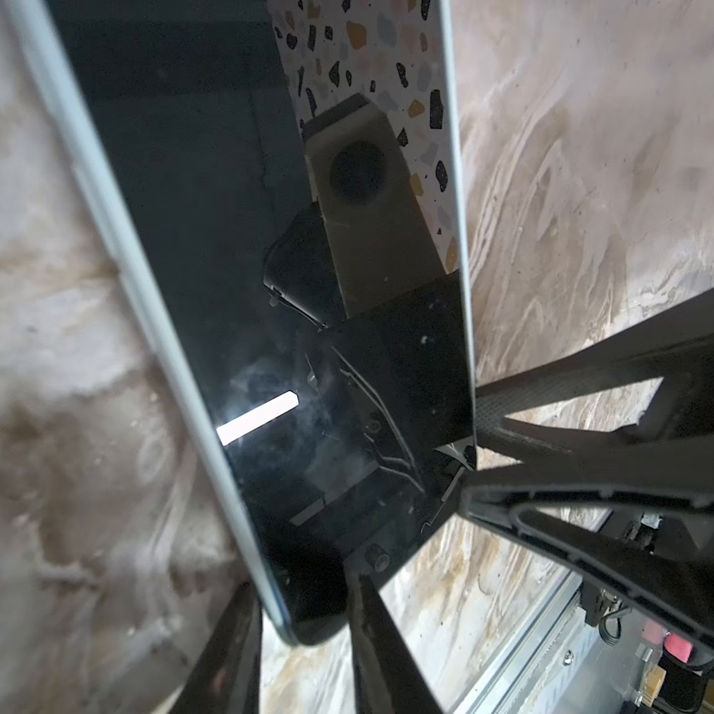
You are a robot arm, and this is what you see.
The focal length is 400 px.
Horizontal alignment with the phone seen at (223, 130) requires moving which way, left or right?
Left
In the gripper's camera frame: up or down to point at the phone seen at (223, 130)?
Up
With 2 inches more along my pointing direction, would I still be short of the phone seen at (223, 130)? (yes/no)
No
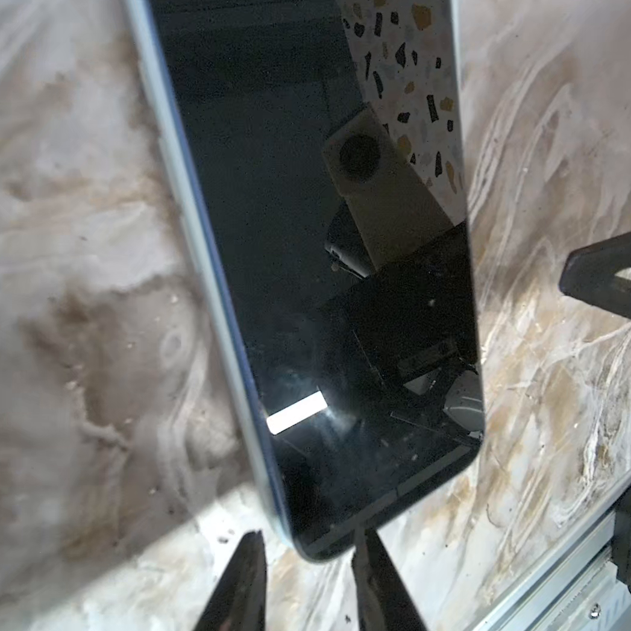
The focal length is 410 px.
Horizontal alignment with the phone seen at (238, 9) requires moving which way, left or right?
Left
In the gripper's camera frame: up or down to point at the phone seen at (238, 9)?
Up
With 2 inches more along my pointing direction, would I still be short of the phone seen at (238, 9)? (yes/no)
No
